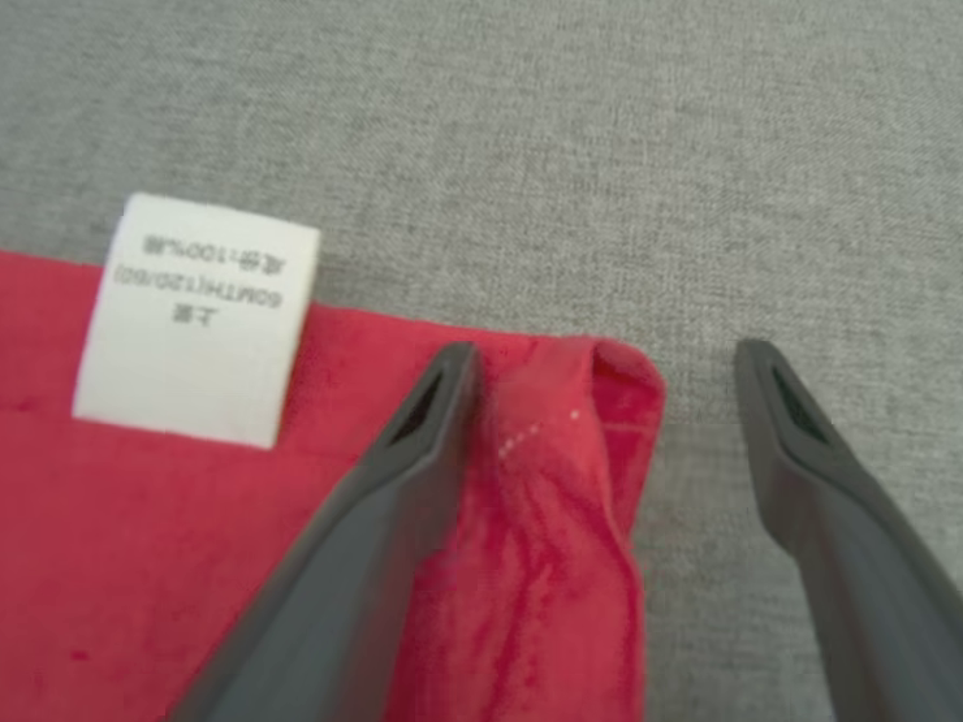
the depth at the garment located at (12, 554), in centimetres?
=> 8.3 centimetres
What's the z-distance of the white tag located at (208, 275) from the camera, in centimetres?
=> 8.6 centimetres
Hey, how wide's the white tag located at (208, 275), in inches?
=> 1.0 inches
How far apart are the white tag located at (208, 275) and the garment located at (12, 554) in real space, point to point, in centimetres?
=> 4.5 centimetres
